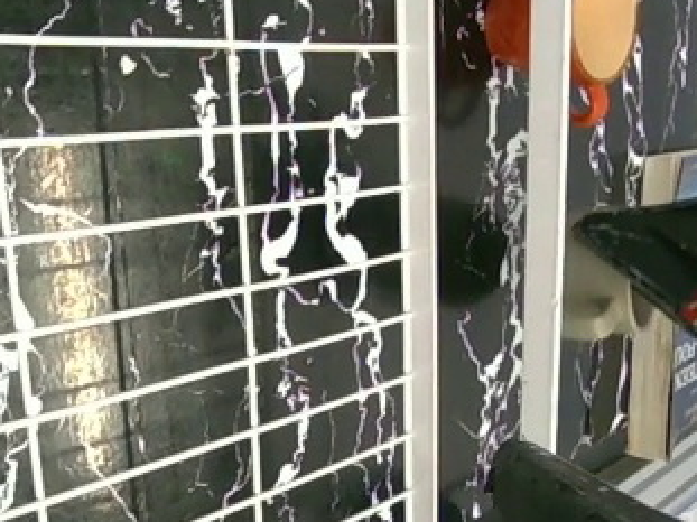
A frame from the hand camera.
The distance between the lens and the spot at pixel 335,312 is 397 mm.
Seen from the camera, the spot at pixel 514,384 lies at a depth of 520 mm.
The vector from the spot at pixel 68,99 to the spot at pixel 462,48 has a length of 223 mm.
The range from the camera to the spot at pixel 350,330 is 408 mm.
